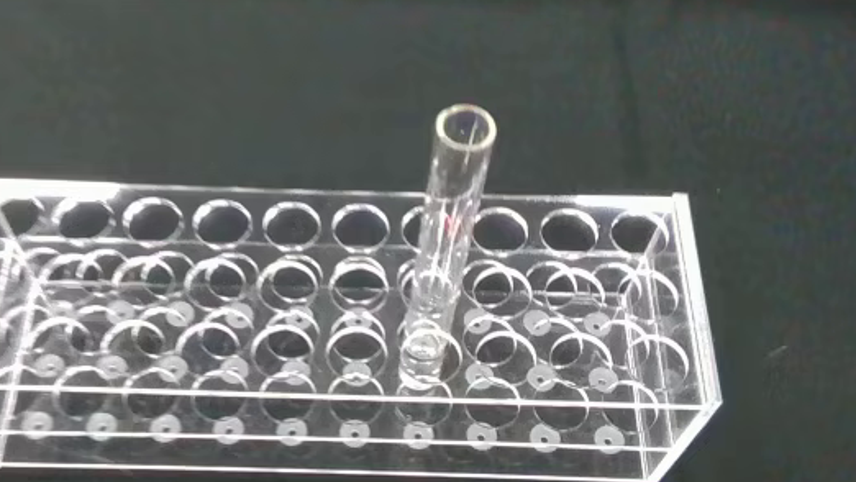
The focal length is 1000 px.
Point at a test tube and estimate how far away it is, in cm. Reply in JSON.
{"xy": [464, 130], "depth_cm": 27.0}
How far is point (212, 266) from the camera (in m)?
0.348
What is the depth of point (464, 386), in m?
0.354
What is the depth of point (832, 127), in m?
0.459
